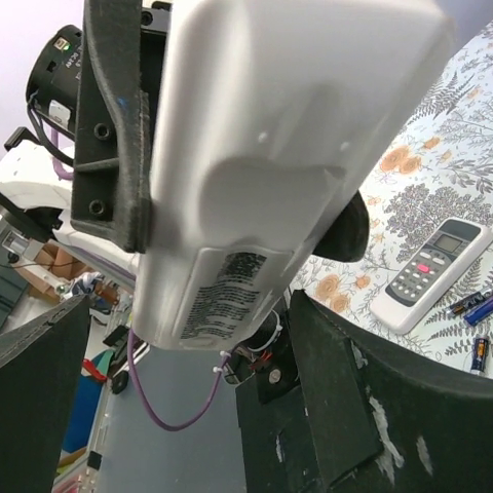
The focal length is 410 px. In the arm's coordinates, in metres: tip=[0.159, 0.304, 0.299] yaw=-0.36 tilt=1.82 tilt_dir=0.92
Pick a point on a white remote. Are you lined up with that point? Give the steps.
White remote: pixel (458, 241)
Going straight down, the gripper lands at: (189, 302)
Offset right in the image ≈ 0.102 m
Offset up in the image ≈ 0.231 m
Image right, in the arm's axes = (cos(yaw), sin(yaw)) = (cos(-0.36), sin(-0.36)) = (0.936, -0.352)
Image up, in the arm's axes = (-sin(yaw), cos(yaw)) = (0.352, 0.936)
Move = offset right × image right + offset up × image up = 0.102 × (0.936, -0.352) + 0.231 × (0.352, 0.936) = (0.177, 0.180) m
Target = tip + move = (0.159, 0.304) + (0.177, 0.180) = (0.336, 0.484) m
Distance to move = √(0.177² + 0.180²) = 0.252 m
Lined up (within 0.02 m)? 0.252 ≥ 0.02, so no
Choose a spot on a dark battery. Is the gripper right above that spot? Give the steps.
Dark battery: pixel (482, 343)
Going straight down, the gripper lands at: (189, 302)
Offset right in the image ≈ 0.054 m
Offset up in the image ≈ 0.134 m, after correcting for the viewing angle (in raw pixels, the point is below the landing spot)
Image right, in the arm's axes = (cos(yaw), sin(yaw)) = (cos(-0.36), sin(-0.36)) = (0.936, -0.352)
Image up, in the arm's axes = (-sin(yaw), cos(yaw)) = (0.352, 0.936)
Move = offset right × image right + offset up × image up = 0.054 × (0.936, -0.352) + 0.134 × (0.352, 0.936) = (0.098, 0.106) m
Target = tip + move = (0.159, 0.304) + (0.098, 0.106) = (0.257, 0.410) m
Distance to move = √(0.098² + 0.106²) = 0.144 m
Lined up (within 0.02 m)? 0.144 ≥ 0.02, so no
